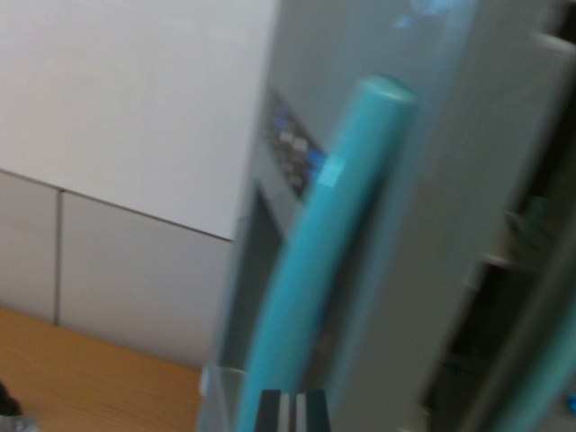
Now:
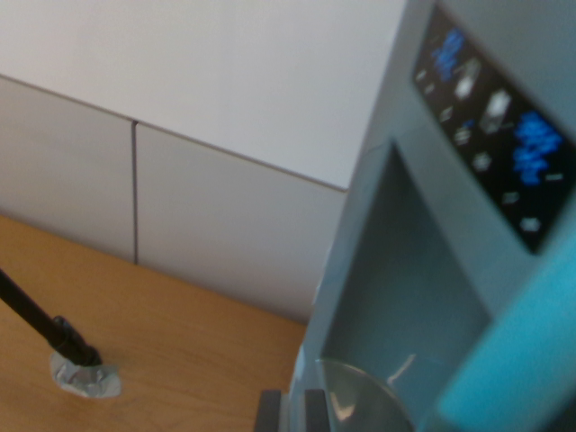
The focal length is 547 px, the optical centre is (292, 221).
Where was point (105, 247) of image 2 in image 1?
[27, 312]
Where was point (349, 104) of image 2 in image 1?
[248, 173]
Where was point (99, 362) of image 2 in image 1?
[20, 413]
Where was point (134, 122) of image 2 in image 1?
[60, 191]
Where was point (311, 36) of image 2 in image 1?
[214, 118]
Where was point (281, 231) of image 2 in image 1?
[195, 287]
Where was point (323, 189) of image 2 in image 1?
[230, 246]
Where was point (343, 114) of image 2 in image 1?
[243, 181]
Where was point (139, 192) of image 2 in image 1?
[62, 256]
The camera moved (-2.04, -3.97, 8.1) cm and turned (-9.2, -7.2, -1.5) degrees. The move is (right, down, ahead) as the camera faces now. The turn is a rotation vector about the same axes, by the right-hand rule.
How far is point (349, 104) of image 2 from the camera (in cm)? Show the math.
Same point in image 1: (248, 173)
Lens distortion: small
With the camera's turn undone = (248, 173) rotated by (9.2, 7.2, 1.5) degrees = (319, 82)
Parallax in x = 319 − 349 = -30 px
Pixels from centre = 319 − 292 = 27 px
Depth = (focal length × move right − pixels from centre × move ahead) / parallax = (547 × (-2.04) − 27 × 8.1) / (-30) = (-1115.88 − 218.7) / (-30) = -1334.58 / (-30) = 44.5 cm
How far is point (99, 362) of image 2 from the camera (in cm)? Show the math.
Same point in image 1: (20, 413)
Lens distortion: small
With the camera's turn undone = (20, 413) rotated by (9.2, 7.2, 1.5) degrees = (107, 306)
Parallax in y = 306 − 362 = -56 px
Pixels from centre = 306 − 221 = 85 px
Depth = (focal length × move down − pixels from centre × move ahead) / parallax = (547 × (-3.97) − 85 × 8.1) / (-56) = (-2171.59 − 688.5) / (-56) = -2860.09 / (-56) = 51.1 cm
